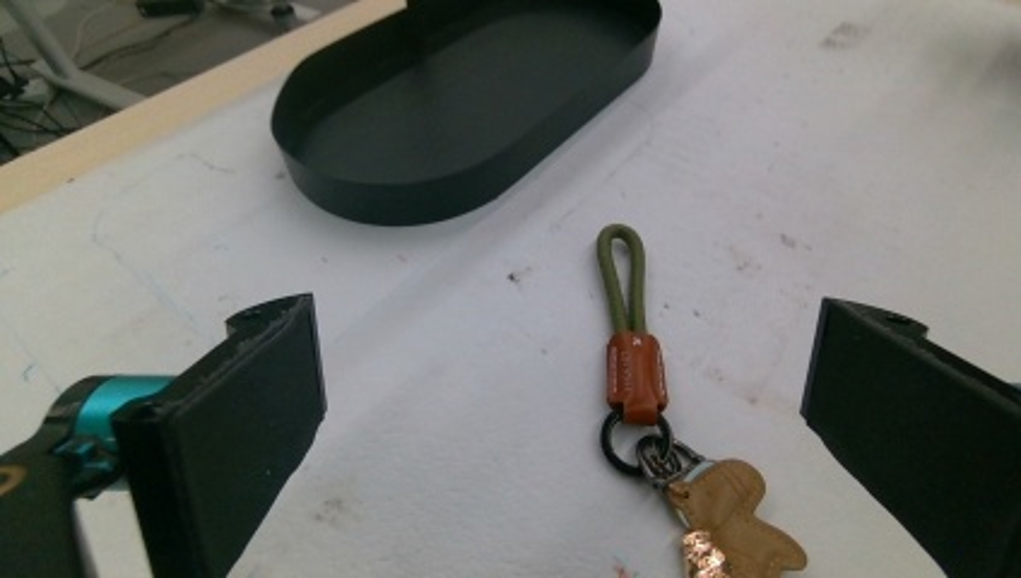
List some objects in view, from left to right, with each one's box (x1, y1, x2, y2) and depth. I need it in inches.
- black oval tray: [272, 0, 660, 224]; 13.4 in
- keychain with green loop: [597, 224, 669, 426]; 8.1 in

